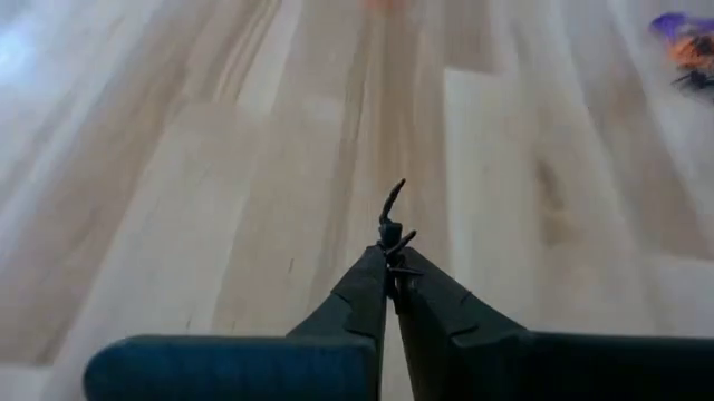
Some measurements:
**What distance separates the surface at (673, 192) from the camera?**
Approx. 18.8cm.

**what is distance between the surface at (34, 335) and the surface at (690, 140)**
Approx. 32.3cm.

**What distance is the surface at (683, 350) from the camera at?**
Approx. 3.6cm.

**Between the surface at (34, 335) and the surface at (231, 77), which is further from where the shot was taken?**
The surface at (231, 77).

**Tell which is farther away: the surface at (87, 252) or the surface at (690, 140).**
The surface at (690, 140).

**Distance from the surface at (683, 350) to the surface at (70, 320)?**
Approx. 15.7cm.

